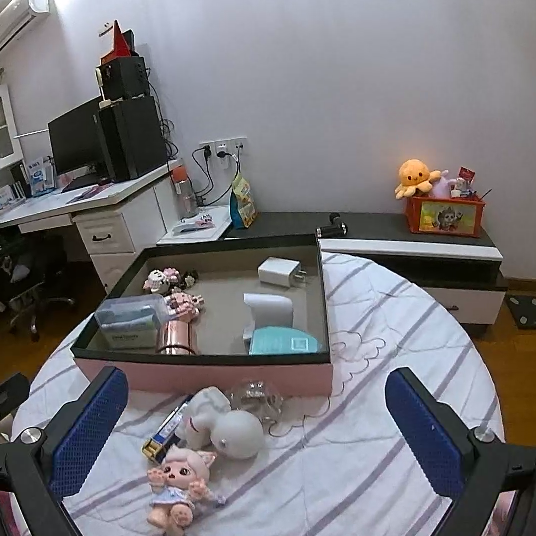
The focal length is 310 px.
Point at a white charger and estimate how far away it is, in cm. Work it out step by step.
Location: (283, 272)
Opposite edges: (259, 267), (304, 276)
Span in the image = sqrt((304 - 259)^2 + (276 - 267)^2) = 46 px
Actual span: about 6.5 cm
Distance = focal length * actual span / span in the image = 310 * 6.5 / 46 = 43.8 cm
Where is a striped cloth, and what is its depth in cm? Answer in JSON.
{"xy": [336, 505], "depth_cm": 18.2}
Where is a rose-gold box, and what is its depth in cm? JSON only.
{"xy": [225, 266], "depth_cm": 47.1}
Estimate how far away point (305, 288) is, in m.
0.42
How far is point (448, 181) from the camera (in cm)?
100.6
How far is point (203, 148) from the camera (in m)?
1.40
